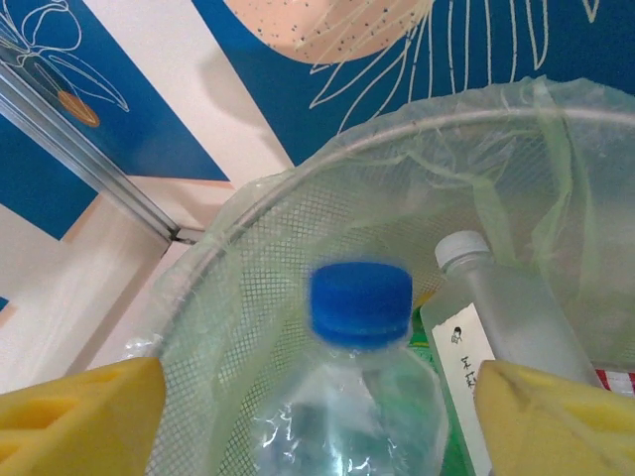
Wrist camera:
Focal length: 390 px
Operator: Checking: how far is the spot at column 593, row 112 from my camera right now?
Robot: Somewhere near 15.1 cm.
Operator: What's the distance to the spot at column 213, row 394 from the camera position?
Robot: I'd say 18.1 cm.
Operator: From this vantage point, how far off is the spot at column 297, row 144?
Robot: Roughly 38.6 cm from the viewpoint.
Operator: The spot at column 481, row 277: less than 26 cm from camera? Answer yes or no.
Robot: yes
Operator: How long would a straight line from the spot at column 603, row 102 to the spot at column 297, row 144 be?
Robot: approx 27.2 cm
